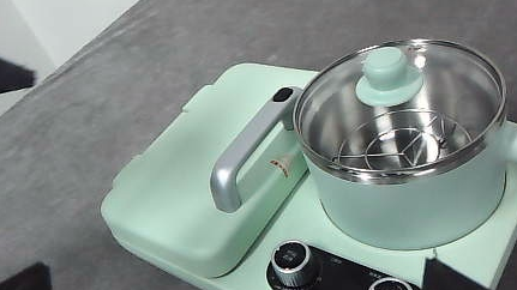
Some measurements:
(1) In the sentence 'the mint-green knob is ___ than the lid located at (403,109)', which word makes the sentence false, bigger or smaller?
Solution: bigger
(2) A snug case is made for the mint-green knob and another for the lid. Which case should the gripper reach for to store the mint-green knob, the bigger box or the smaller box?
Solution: the smaller box
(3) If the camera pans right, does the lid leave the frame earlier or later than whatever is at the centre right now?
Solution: later
